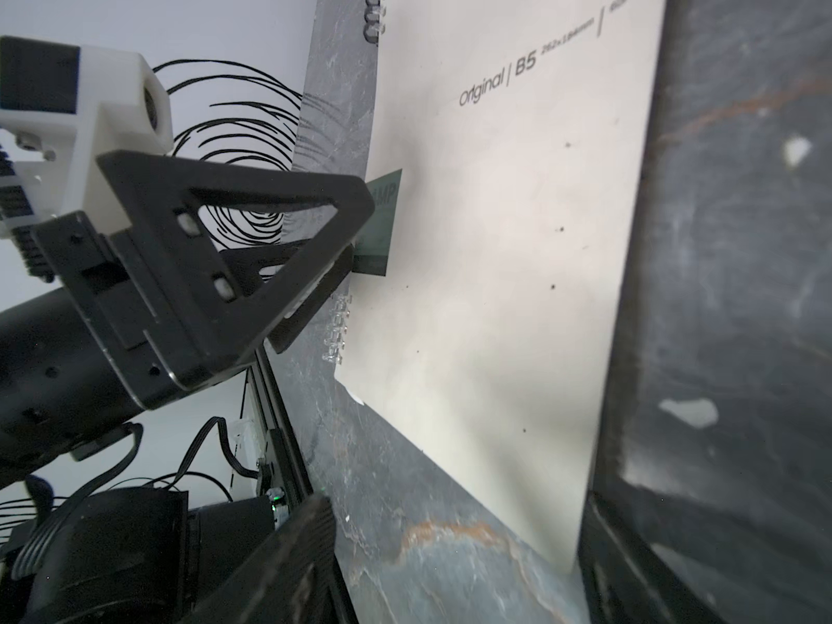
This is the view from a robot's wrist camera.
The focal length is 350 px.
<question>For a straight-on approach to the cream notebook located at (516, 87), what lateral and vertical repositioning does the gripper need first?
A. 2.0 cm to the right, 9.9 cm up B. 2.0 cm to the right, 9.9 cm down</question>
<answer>A</answer>
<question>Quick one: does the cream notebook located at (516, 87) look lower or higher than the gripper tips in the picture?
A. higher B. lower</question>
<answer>A</answer>
